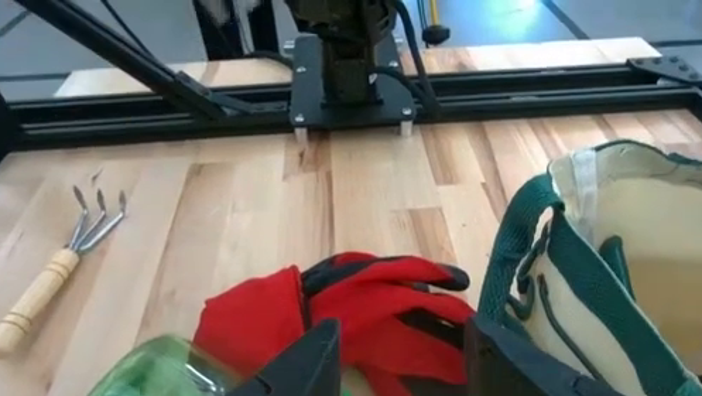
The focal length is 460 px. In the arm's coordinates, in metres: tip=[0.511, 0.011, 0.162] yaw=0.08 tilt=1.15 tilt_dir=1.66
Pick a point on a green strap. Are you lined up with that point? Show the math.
Green strap: pixel (537, 197)
Spot straight below the gripper: below the image
Error right in the image ≈ 0.058 m
Error up in the image ≈ 0.080 m
Image right, in the arm's axes = (cos(yaw), sin(yaw)) = (cos(0.08), sin(0.08)) = (0.997, 0.080)
Image up, in the arm's axes = (-sin(yaw), cos(yaw)) = (-0.080, 0.997)
Move = error right × image right + error up × image up = 0.058 × (0.997, 0.080) + 0.080 × (-0.080, 0.997) = (0.051, 0.084) m
New position = tip + move = (0.511, 0.011) + (0.051, 0.084) = (0.562, 0.095) m
Length of the move = √(0.051² + 0.084²) = 0.098 m
Lined up (within 0.02 m)? 0.098 ≥ 0.02, so no
